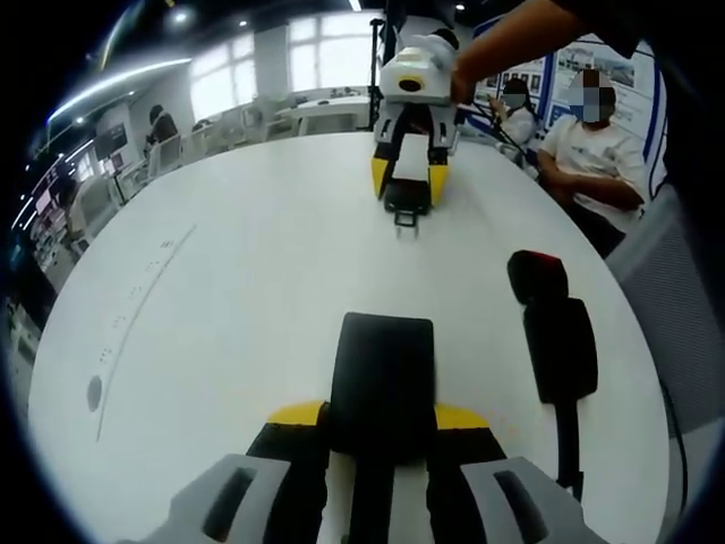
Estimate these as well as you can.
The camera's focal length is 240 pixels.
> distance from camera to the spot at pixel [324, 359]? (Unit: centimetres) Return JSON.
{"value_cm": 14.5}
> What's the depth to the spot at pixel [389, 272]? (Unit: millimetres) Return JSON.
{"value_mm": 195}
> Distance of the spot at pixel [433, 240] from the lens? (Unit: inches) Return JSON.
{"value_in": 8.8}
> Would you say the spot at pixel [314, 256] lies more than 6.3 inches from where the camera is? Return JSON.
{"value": true}
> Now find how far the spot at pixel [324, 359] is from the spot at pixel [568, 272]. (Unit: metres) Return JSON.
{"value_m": 0.260}
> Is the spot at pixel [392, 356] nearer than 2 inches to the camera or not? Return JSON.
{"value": false}
